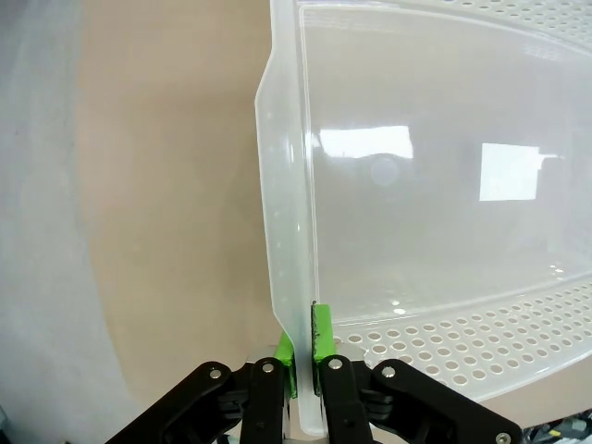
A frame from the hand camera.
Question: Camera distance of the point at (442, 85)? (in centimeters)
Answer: It's about 17.8 centimeters away.

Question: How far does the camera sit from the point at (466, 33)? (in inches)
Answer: Estimated at 6.5 inches.

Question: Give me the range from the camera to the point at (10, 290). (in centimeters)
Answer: Looks like 29.0 centimeters.

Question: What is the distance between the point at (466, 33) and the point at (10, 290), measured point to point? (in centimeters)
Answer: Approximately 50.3 centimeters.

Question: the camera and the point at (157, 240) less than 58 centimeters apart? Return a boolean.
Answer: true

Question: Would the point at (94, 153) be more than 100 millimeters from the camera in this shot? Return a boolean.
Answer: true

